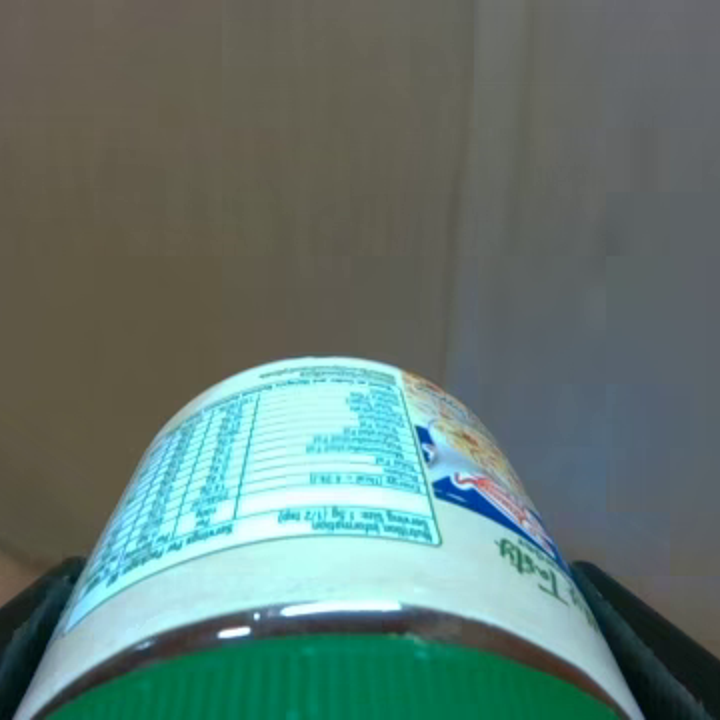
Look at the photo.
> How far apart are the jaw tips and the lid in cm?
4.2
